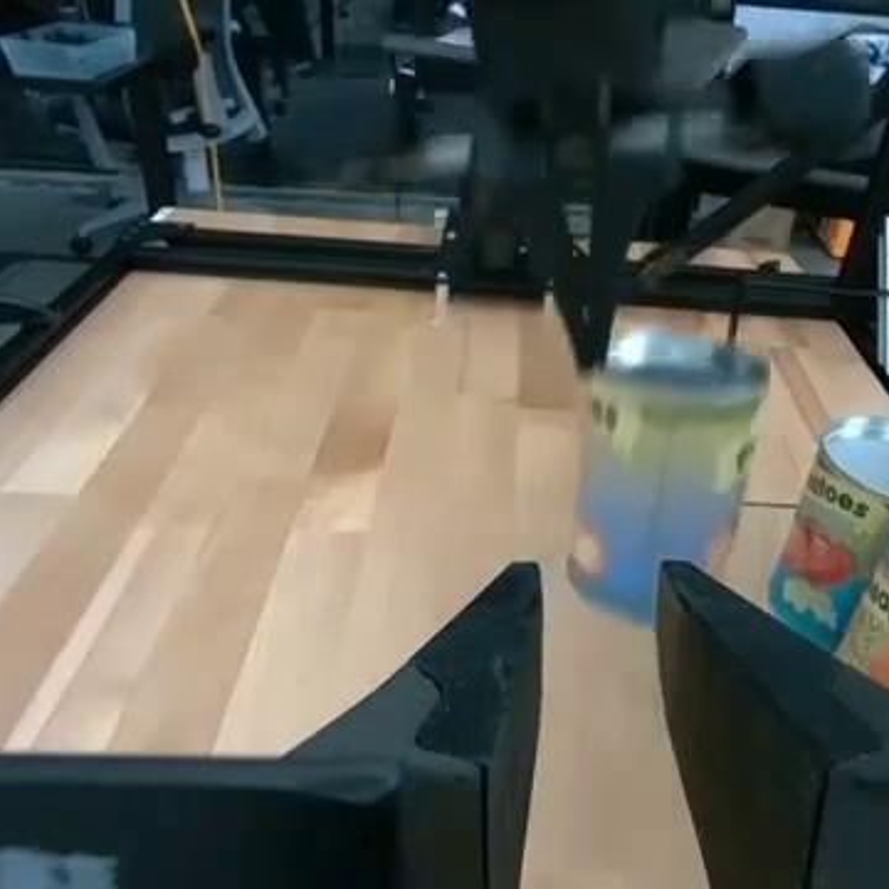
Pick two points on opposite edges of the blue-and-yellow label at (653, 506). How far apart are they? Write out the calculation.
Physical size ≈ 6.1 cm
Edge pixels: (581, 497), (737, 517)
Size in pixels = √((737 − 581)² + (517 − 497)²) = 157 px
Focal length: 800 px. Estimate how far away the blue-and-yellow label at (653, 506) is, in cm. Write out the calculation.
Depth = focal length × physical size ÷ size in pixels = 800 × 6.1 ÷ 157 = 31.1 cm
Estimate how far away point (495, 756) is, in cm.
6.1
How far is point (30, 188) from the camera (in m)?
3.177
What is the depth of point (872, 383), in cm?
72.0
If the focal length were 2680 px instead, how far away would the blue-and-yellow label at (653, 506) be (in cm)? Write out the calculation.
Depth = focal length × physical size ÷ size in pixels = 2680 × 6.1 ÷ 157 = 104.1 cm
